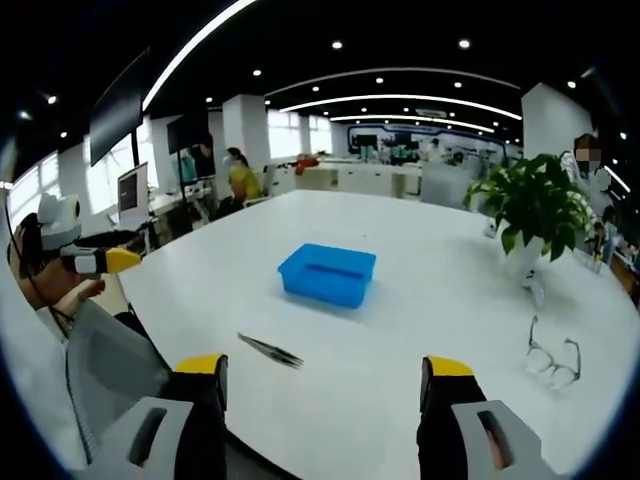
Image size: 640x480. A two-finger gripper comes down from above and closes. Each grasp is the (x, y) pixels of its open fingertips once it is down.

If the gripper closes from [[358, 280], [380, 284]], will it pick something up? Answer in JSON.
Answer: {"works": true}

